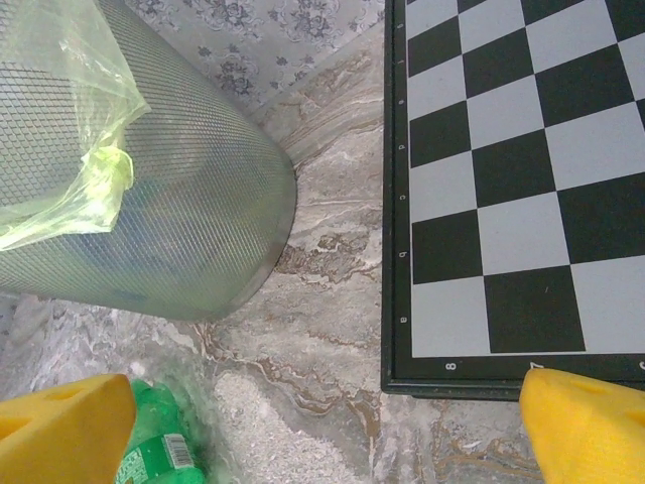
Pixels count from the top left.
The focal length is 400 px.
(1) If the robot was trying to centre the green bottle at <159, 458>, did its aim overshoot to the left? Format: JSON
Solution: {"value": "no"}
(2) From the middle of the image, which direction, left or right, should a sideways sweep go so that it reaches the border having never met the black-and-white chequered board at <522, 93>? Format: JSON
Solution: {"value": "left"}
